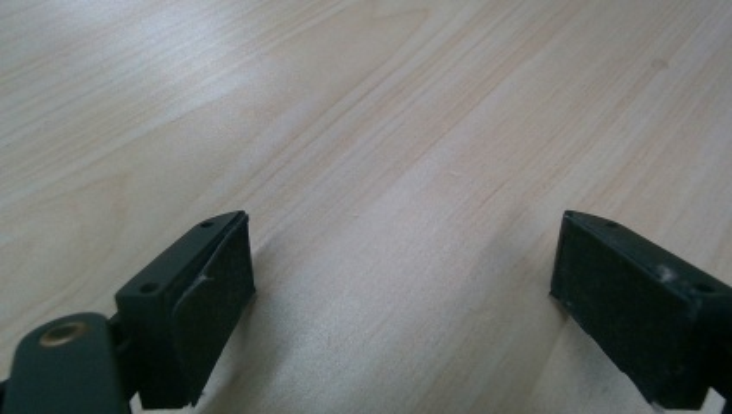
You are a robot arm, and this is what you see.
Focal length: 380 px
Input: From the camera's viewpoint, is the spot at (75, 302) closer in than the spot at (603, 159)?
Output: Yes.
Input: From the camera's viewpoint, is the spot at (586, 75) closer in than the spot at (45, 187)?
Output: No.
Input: Tell me the distance between the camera and the spot at (9, 168). No need to be exact.
Output: Around 13 centimeters.
Input: Range to the spot at (249, 197)? No need to be exact.
Output: Around 12 centimeters.
Input: Tell me the distance from the viewpoint to the spot at (163, 149). No need to be exact.
Output: Around 13 centimeters.
